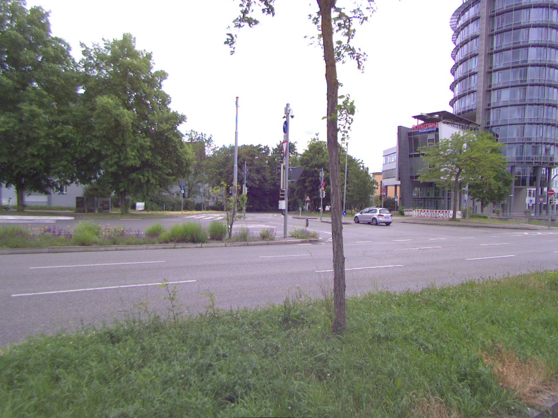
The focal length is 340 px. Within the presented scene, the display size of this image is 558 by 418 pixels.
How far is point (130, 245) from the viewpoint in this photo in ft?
39.2

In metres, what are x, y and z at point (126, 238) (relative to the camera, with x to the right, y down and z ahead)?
(-5.61, 1.04, 12.47)

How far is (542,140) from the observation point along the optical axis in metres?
66.9

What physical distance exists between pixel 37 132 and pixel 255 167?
43.4m

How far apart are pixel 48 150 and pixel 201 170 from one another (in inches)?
1529

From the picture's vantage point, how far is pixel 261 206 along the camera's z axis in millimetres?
71842

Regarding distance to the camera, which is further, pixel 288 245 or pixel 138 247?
pixel 288 245

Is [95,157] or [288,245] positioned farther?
[95,157]

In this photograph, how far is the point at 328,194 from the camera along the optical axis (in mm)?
3246

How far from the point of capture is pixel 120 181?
28.2m

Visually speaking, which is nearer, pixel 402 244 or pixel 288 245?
pixel 288 245

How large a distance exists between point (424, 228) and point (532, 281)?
2244cm

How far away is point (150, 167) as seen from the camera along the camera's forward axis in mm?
28660

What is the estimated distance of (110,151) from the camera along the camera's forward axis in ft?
84.0

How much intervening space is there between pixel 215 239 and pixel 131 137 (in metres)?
16.6

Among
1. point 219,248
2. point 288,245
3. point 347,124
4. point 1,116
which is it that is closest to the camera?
point 347,124

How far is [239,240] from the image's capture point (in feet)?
47.2

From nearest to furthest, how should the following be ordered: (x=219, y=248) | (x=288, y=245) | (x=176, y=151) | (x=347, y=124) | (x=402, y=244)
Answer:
(x=347, y=124) → (x=219, y=248) → (x=288, y=245) → (x=402, y=244) → (x=176, y=151)

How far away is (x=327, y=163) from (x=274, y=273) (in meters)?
5.14

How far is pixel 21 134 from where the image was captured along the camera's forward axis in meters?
23.5

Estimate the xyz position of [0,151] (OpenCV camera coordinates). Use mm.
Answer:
(-19570, -3916, 23726)

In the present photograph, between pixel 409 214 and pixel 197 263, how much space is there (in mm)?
42427

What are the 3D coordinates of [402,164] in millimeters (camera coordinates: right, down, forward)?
(21328, -7333, 59658)
